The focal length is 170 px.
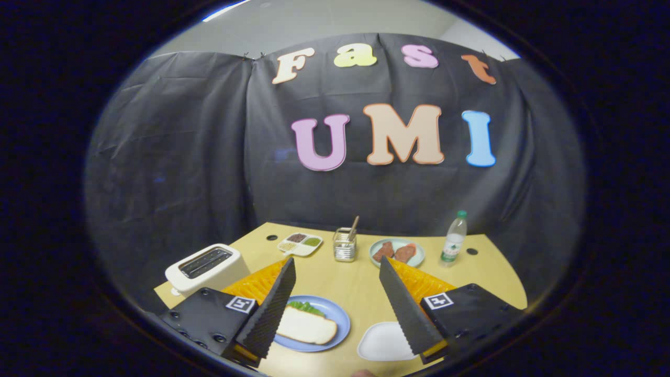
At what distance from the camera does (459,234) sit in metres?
0.410

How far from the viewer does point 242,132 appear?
0.815 meters

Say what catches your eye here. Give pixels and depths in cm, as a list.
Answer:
- table (345, 285): 43.6 cm
- greens (304, 306): 32.2 cm

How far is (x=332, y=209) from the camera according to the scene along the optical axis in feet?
2.761

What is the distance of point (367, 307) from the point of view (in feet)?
1.141

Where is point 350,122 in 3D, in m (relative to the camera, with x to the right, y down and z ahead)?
(0.050, -0.367, 0.695)

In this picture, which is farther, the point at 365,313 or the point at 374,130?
the point at 374,130

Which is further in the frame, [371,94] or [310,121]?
[310,121]

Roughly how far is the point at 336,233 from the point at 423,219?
1.424 feet

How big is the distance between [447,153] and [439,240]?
44.1 cm

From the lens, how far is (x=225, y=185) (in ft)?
2.514

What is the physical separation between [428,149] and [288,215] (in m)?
0.798

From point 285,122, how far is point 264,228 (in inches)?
24.31

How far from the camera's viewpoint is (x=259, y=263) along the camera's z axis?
51.2 cm

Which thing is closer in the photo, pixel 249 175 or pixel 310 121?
pixel 310 121

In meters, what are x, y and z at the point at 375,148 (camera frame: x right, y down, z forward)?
(0.153, -0.231, 0.704)

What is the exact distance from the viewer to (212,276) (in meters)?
0.239

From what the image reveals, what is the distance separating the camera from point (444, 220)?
0.713 m
